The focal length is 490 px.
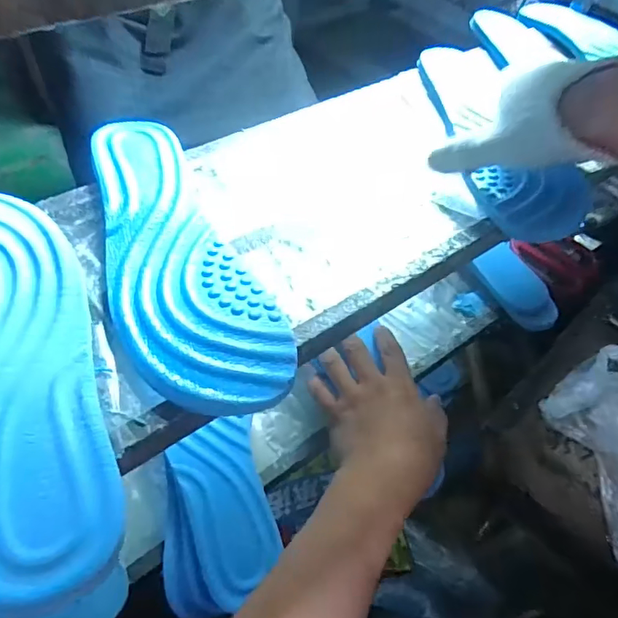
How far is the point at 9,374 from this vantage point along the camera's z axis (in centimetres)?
24.7

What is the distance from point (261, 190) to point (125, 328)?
0.504 ft

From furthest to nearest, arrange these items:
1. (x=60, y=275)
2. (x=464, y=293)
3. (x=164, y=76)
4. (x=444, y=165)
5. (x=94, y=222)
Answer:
1. (x=164, y=76)
2. (x=464, y=293)
3. (x=444, y=165)
4. (x=94, y=222)
5. (x=60, y=275)

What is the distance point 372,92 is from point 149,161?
0.228m

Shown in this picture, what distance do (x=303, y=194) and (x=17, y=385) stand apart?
23.1 centimetres

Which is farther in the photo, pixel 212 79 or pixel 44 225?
pixel 212 79

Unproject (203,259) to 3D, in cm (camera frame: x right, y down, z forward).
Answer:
(-6.6, -3.1, 30.3)

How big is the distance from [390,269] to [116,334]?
0.170 m

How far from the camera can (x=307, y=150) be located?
40.7 centimetres

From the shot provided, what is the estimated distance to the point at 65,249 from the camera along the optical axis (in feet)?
0.970

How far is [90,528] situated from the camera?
0.200m

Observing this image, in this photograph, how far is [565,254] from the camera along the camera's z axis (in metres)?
0.610

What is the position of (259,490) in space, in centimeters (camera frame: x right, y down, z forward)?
(-4.0, 14.6, 39.1)

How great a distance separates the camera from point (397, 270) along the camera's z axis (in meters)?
0.312

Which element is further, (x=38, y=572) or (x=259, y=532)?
(x=259, y=532)

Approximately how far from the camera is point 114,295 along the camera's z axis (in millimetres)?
282

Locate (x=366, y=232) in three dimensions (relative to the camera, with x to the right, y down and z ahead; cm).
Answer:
(4.1, -5.4, 34.6)

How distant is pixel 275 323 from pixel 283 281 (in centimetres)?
4.1

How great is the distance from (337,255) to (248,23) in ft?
1.714

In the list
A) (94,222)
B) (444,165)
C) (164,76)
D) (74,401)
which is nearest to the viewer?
(74,401)

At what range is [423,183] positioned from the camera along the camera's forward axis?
1.278 ft

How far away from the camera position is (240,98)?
0.661m

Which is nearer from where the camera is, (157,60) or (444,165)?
(444,165)
